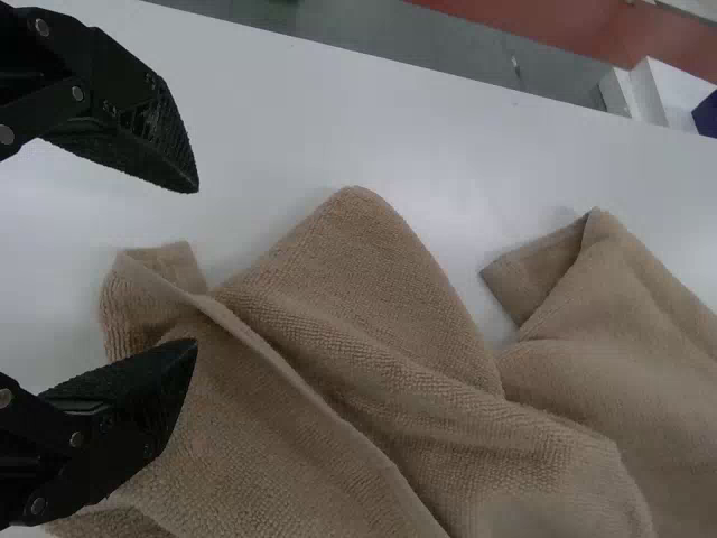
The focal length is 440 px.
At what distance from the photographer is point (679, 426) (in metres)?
0.260

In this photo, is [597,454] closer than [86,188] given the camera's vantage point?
Yes

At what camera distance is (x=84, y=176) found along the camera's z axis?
0.254 meters

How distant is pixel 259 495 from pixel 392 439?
6.4cm

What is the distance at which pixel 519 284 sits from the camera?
1.014 ft

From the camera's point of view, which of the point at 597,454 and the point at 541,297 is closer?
the point at 597,454

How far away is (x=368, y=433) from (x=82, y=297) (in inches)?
6.29

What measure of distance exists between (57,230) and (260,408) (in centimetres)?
14.8

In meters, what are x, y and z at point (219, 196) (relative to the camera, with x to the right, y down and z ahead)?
(-0.086, -0.042, 0.274)

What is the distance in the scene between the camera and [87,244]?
237 millimetres

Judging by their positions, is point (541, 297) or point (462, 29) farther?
point (462, 29)

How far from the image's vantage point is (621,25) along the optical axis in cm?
256.5

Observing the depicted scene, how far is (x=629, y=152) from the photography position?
0.439 m

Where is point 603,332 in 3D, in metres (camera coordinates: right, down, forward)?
(0.161, 0.044, 0.286)

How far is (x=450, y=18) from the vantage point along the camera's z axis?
2007 mm

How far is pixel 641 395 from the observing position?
0.259 m

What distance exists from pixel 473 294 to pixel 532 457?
12.6cm

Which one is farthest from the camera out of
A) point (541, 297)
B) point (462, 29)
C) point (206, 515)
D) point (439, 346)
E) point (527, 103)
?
point (462, 29)

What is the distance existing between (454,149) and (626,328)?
184mm

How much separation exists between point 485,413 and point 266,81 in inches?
10.91

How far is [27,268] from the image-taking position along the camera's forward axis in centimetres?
22.3

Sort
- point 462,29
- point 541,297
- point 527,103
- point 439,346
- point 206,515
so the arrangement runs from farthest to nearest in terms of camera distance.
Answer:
point 462,29
point 527,103
point 541,297
point 439,346
point 206,515

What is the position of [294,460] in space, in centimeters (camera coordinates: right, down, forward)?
(-2.9, 8.8, 19.7)
